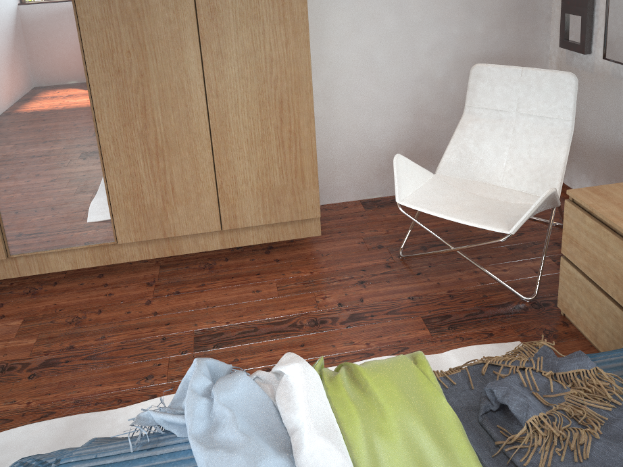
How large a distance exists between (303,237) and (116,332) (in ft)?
2.84

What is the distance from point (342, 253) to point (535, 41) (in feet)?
5.18

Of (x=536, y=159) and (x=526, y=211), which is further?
(x=536, y=159)

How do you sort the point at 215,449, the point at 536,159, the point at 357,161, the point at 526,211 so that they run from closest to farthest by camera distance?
the point at 215,449 → the point at 526,211 → the point at 536,159 → the point at 357,161

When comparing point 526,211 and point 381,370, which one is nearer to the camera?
point 381,370

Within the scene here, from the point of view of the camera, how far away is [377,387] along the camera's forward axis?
1.48 metres

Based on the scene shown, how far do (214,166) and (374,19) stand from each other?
3.79ft

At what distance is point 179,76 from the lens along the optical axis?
2279 mm

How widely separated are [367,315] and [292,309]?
0.30 m

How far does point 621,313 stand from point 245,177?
147 centimetres

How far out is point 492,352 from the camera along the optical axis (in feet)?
7.02

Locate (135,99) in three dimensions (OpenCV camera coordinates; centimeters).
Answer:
(-70, -53, 230)

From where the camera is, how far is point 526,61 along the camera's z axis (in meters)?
3.12

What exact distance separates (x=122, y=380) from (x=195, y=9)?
137 centimetres

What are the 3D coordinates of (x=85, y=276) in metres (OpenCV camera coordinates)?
(-1.04, 0.19, 2.81)

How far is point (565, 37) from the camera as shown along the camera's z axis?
2.88m

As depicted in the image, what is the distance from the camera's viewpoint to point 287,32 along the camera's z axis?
7.44ft

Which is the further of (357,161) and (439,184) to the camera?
(357,161)

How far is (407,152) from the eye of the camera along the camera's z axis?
325cm

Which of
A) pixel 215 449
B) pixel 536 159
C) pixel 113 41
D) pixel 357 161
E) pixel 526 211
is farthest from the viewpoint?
pixel 357 161

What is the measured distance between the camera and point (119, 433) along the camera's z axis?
1.94m

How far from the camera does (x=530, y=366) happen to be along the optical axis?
1.58m

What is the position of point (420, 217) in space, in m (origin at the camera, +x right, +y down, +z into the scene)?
(0.57, -0.09, 3.10)
